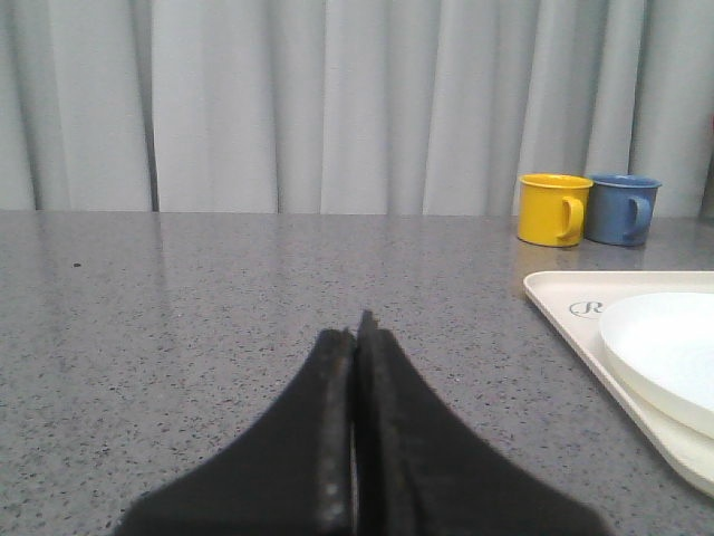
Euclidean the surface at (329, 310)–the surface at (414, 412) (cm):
33.9
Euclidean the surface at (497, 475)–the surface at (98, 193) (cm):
72.2
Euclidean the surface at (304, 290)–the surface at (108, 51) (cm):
40.5
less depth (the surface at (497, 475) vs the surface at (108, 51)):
surface at (497, 475)
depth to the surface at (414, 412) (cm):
8.3
